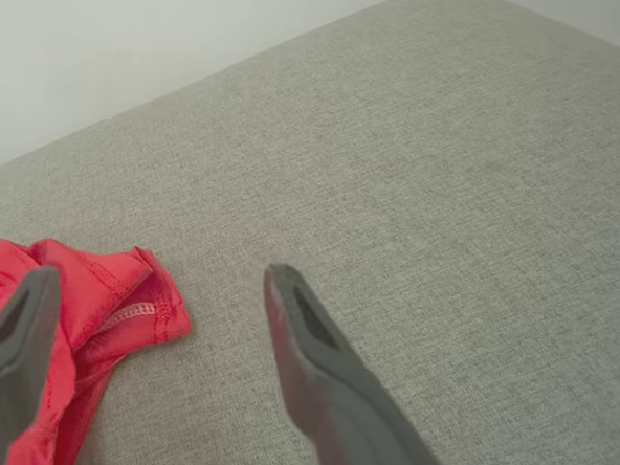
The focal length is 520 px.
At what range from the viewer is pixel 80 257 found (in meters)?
0.227

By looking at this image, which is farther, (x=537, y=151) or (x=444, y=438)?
(x=537, y=151)

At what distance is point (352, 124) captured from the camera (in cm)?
33.2

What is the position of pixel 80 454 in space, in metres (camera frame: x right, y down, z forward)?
(-0.094, 0.094, 0.194)

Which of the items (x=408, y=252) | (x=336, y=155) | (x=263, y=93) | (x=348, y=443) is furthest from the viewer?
(x=263, y=93)

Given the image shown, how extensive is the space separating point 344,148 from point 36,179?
229 mm

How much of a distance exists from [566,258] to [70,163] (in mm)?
316

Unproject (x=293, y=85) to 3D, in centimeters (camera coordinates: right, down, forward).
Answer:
(-1.3, -10.6, 38.6)

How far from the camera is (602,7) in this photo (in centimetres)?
71.7

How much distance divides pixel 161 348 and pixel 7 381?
6.21 inches

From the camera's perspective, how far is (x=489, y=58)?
14.53 inches

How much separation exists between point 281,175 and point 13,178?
229mm

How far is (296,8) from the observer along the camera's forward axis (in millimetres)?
589

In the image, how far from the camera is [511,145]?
29.8cm

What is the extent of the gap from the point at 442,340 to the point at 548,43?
0.813ft

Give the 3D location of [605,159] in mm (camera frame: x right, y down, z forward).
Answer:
(136, -33, 282)

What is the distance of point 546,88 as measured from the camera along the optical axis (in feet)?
1.092

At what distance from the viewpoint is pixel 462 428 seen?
0.194 meters

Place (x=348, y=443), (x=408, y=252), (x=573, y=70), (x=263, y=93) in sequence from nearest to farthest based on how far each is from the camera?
(x=348, y=443) → (x=408, y=252) → (x=573, y=70) → (x=263, y=93)

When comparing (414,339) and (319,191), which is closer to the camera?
(414,339)

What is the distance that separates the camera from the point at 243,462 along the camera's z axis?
7.43 inches

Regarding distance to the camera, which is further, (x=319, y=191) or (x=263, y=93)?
(x=263, y=93)

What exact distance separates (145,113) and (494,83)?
248mm
